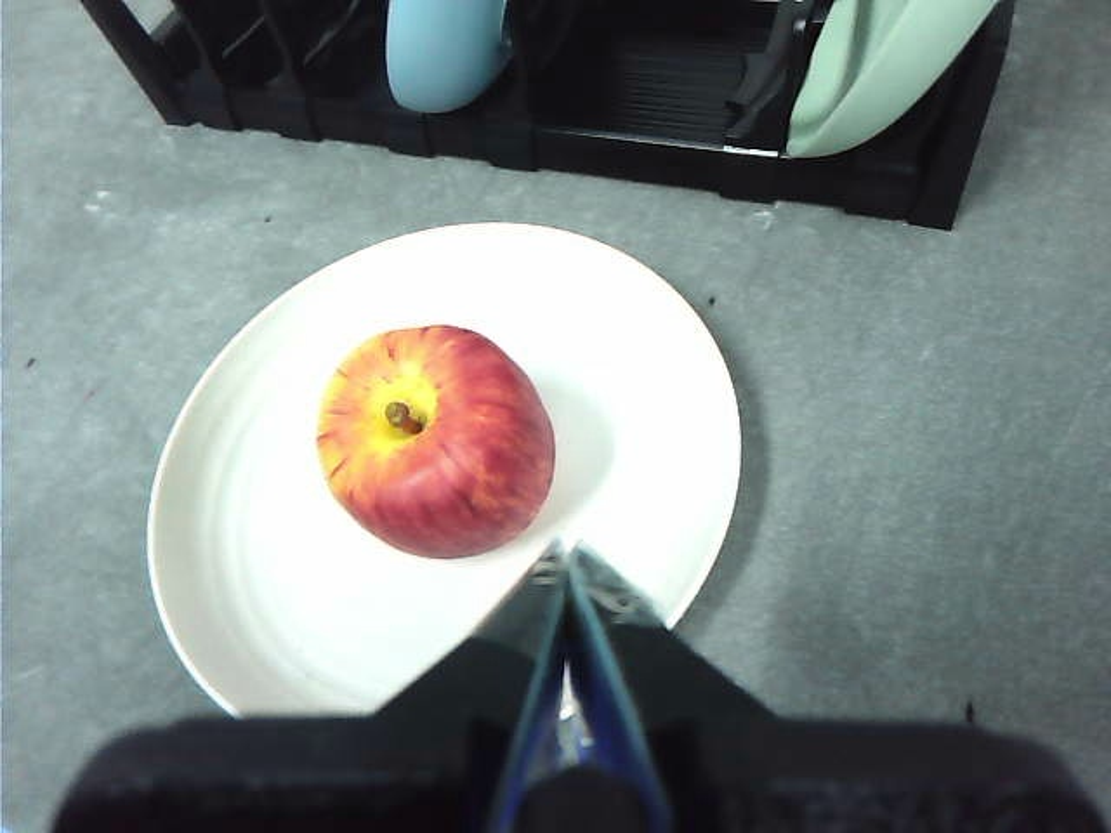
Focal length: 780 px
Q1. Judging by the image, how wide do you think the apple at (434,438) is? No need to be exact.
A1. 7 cm

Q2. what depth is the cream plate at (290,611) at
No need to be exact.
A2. 26 cm

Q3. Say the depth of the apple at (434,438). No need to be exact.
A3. 22 cm

